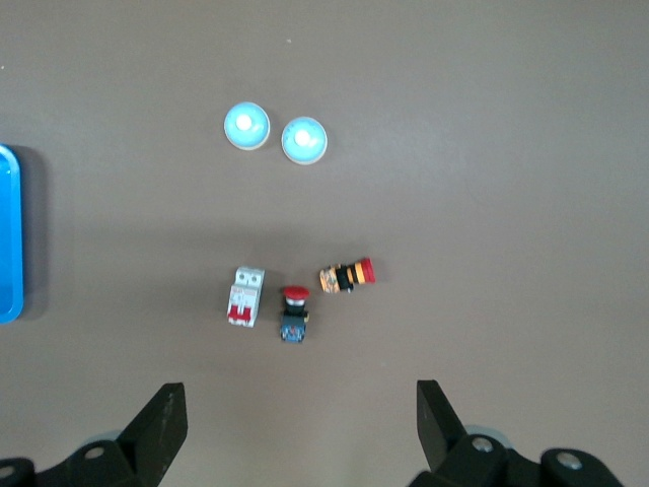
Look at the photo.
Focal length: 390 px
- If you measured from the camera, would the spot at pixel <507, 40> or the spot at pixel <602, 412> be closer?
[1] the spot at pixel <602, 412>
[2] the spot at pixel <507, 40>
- 2
